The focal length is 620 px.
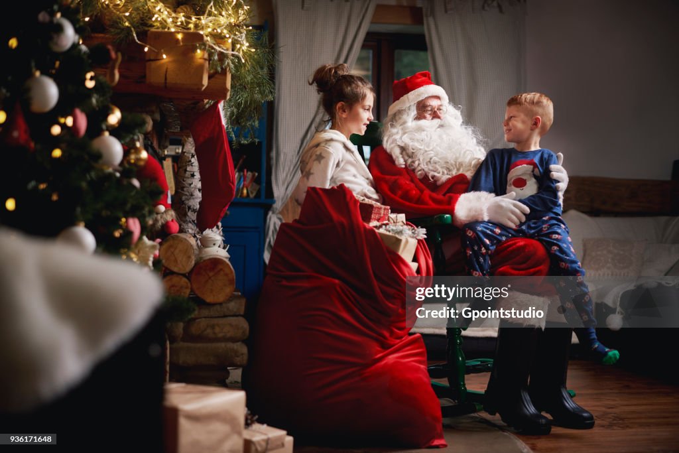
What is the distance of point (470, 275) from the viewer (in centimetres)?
239

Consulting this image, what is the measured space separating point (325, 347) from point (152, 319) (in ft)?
3.42

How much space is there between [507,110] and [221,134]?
1.22 metres

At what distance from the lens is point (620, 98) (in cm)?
504

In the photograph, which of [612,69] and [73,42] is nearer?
[73,42]

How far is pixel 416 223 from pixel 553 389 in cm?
82

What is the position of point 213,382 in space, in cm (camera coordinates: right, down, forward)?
(-45, 56, 223)

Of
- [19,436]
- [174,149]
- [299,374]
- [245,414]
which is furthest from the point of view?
[174,149]

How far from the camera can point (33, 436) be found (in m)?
1.04

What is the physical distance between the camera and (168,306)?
62.3 inches

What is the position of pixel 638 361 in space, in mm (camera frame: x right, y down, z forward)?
(1697, 763, 3539)

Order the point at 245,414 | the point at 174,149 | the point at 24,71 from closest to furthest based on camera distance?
the point at 24,71
the point at 245,414
the point at 174,149

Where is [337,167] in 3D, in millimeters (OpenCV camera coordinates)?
(-10, -253, 2682)

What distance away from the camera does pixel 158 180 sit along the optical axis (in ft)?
6.84

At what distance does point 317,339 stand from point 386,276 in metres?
0.33

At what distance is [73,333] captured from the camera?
906mm

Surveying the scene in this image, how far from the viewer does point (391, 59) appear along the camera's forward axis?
4.98 m

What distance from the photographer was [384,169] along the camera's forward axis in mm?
2902

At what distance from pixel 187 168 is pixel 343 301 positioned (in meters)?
0.90

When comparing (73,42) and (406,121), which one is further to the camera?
(406,121)

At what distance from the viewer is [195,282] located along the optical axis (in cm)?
224

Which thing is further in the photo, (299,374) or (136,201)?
(299,374)

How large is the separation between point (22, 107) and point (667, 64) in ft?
16.8
